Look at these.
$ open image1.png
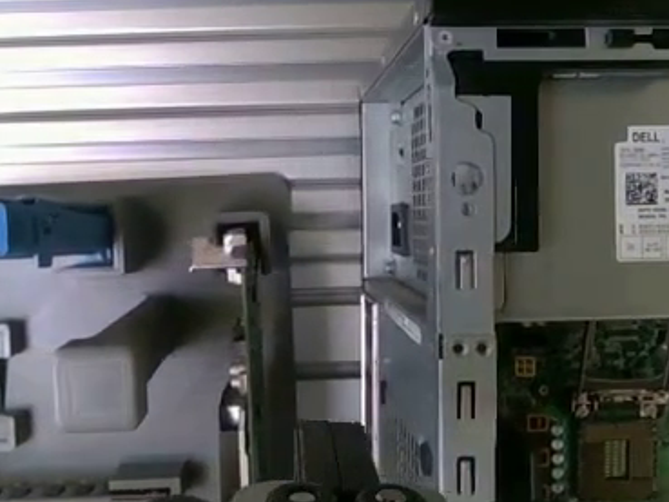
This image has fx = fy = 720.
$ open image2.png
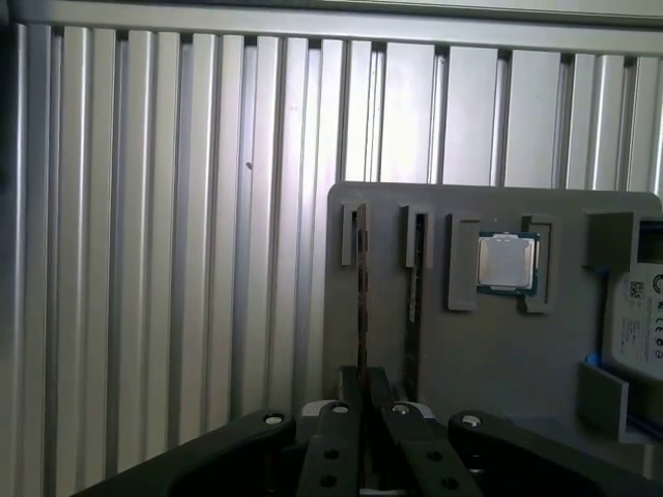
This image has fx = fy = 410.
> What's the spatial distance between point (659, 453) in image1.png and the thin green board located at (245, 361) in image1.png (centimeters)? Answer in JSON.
{"result_cm": 23.1}
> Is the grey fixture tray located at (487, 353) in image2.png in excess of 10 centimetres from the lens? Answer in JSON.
{"result": true}
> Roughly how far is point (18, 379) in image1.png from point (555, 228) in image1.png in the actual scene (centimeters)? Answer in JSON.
{"result_cm": 27.8}
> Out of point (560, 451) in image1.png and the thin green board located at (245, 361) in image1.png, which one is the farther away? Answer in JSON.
{"result": "point (560, 451) in image1.png"}
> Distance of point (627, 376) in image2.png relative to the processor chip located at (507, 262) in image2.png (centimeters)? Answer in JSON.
{"result_cm": 9.0}
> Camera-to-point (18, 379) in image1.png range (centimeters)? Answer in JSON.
{"result_cm": 36.2}
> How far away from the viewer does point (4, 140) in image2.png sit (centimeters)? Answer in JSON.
{"result_cm": 25.2}
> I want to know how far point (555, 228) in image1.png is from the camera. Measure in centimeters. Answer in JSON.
{"result_cm": 22.8}
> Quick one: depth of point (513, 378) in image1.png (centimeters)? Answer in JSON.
{"result_cm": 37.5}
